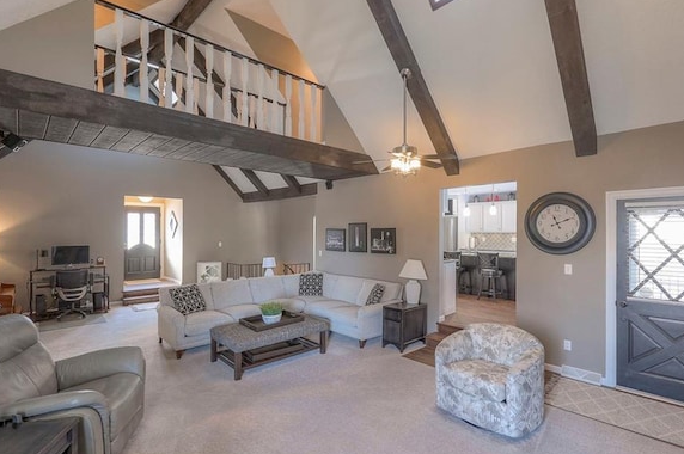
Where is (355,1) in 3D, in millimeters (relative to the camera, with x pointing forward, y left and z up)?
(4072, -172, 2662)

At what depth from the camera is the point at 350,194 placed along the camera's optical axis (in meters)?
6.82

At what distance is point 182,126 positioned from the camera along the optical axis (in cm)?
400

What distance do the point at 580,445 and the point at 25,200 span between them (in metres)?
9.81

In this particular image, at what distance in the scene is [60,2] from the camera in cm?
343

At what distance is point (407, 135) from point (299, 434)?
165 inches

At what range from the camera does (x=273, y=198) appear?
370 inches

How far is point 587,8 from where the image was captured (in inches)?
116

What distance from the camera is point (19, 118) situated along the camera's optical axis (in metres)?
3.48

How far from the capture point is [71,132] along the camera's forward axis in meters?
3.86

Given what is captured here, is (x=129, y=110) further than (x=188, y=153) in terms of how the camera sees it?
No

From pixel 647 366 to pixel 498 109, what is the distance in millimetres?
3251

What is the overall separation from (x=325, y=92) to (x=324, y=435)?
16.4 ft

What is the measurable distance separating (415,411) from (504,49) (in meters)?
3.78

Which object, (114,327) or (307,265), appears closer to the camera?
(114,327)

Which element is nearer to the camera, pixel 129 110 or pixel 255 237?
pixel 129 110

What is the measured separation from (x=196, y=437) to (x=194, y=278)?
7.23 m

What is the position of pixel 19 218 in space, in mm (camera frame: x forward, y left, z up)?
(7253, 6469, 181)

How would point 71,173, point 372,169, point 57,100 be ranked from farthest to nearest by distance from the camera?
point 71,173 > point 372,169 > point 57,100

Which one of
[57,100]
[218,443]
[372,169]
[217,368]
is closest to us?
[218,443]

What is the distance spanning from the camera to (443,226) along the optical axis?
5406 mm

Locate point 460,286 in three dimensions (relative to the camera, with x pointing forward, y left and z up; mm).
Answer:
(8195, -2894, -1431)

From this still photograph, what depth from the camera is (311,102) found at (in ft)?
17.7
